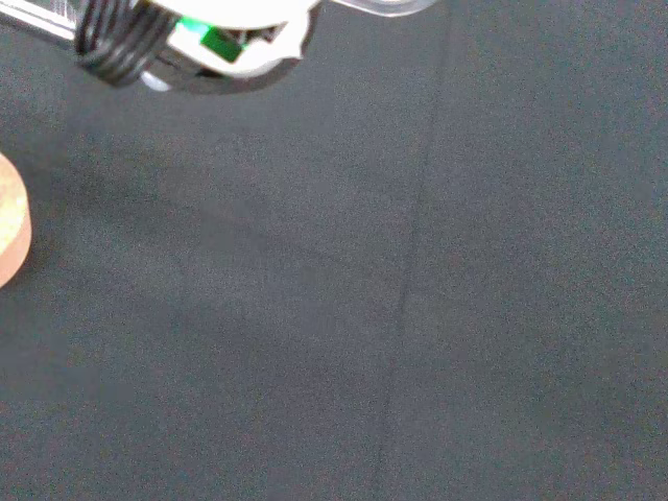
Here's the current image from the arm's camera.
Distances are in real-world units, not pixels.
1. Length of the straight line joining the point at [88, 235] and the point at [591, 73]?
roughly 438 mm
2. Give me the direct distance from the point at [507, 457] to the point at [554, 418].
roughly 44 mm
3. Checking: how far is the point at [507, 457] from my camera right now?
roughly 356 mm
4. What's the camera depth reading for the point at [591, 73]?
roughly 554 mm
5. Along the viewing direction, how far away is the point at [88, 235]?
roughly 327 mm
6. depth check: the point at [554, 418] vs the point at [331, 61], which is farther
the point at [331, 61]
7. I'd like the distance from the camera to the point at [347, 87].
roughly 443 mm
